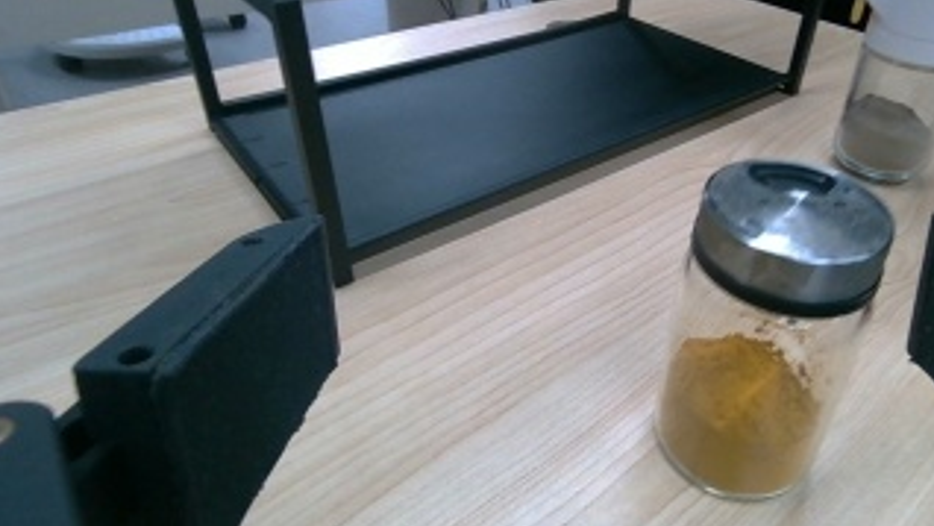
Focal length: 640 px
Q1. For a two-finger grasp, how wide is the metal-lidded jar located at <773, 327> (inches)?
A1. That'd be about 2.3in.

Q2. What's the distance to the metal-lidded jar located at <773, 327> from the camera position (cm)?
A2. About 19.9cm from the camera.

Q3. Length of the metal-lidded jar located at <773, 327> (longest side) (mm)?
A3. close to 125mm

